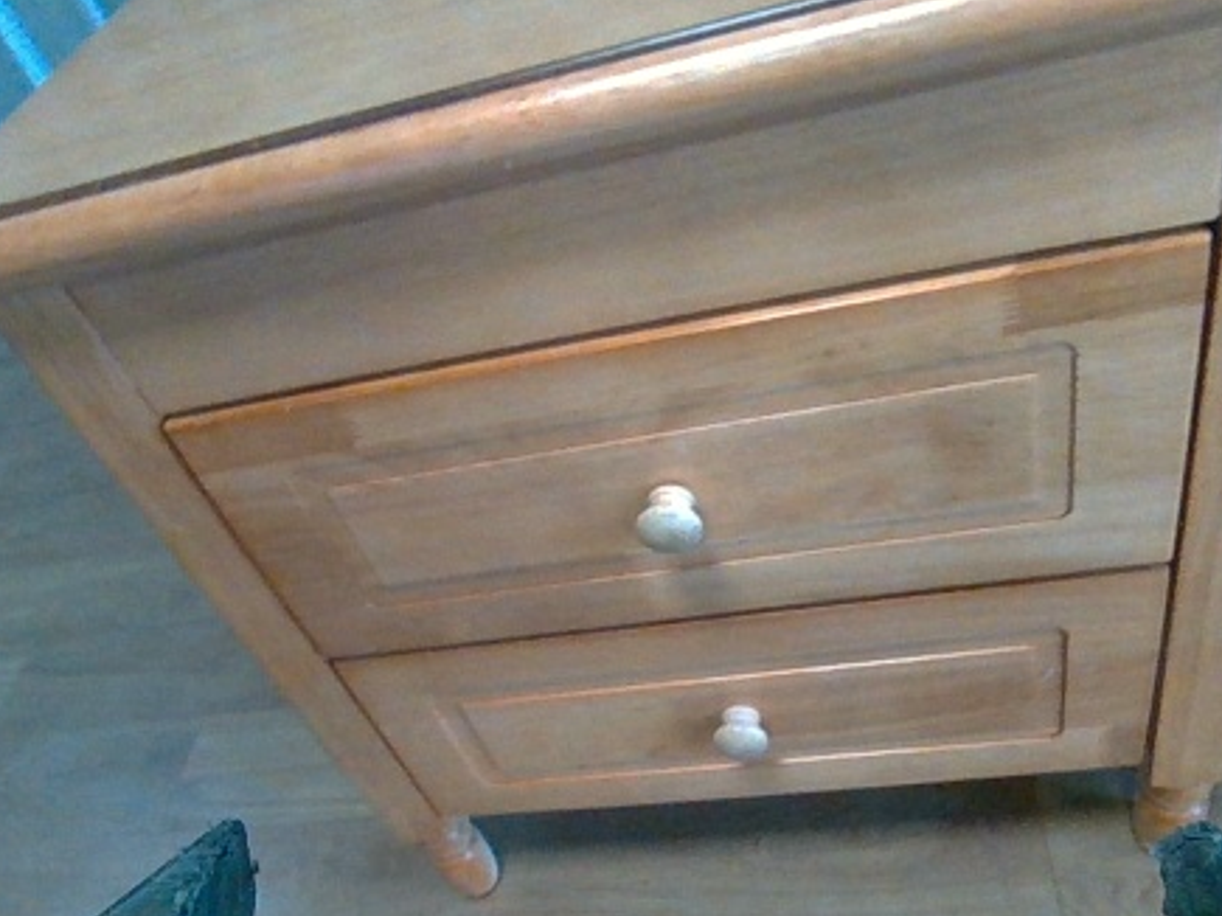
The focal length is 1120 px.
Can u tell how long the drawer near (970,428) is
approx. 0.368 meters
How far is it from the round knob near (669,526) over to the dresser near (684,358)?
approx. 0.065 meters
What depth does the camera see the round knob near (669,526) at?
approx. 0.418 meters
